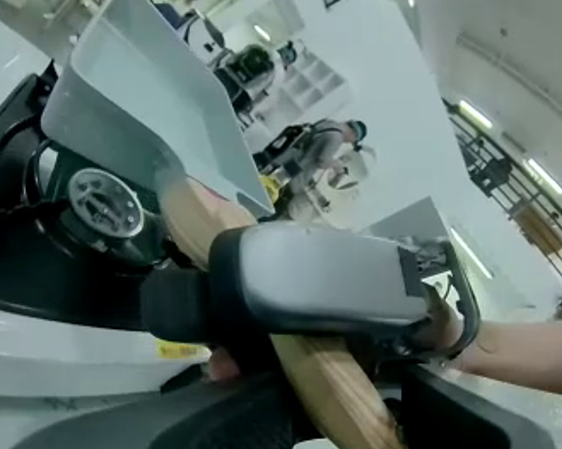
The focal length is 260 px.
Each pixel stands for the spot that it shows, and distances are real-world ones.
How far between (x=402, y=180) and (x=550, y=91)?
16.663 ft

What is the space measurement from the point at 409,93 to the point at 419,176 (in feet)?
3.608

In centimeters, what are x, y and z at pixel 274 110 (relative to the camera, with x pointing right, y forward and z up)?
(-13.0, 325.8, 146.8)

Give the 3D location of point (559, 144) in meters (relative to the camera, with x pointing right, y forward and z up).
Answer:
(6.099, 3.581, 2.020)

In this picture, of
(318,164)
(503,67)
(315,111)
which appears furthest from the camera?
(503,67)

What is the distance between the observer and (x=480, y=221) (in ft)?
11.199

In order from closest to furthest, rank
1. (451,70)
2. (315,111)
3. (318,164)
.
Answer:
1. (318,164)
2. (315,111)
3. (451,70)

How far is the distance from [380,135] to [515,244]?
2869 millimetres

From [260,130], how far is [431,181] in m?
1.950

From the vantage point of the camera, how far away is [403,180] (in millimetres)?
2436

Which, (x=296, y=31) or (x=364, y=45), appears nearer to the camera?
(x=364, y=45)

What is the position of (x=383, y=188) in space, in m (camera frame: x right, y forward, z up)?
(1.042, 2.512, 0.385)

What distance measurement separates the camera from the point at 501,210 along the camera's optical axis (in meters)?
3.061

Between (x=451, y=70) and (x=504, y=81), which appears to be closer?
(x=504, y=81)

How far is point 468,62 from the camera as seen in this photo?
4.983m

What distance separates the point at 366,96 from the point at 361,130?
3.615 ft

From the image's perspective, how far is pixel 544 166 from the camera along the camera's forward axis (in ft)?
14.446

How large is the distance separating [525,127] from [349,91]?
5.443 meters

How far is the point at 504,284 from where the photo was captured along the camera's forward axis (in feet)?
10.844

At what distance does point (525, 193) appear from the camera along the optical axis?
119.97 inches

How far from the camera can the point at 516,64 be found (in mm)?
3740

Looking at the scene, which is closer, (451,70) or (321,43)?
(321,43)

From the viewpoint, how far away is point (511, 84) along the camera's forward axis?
4141mm
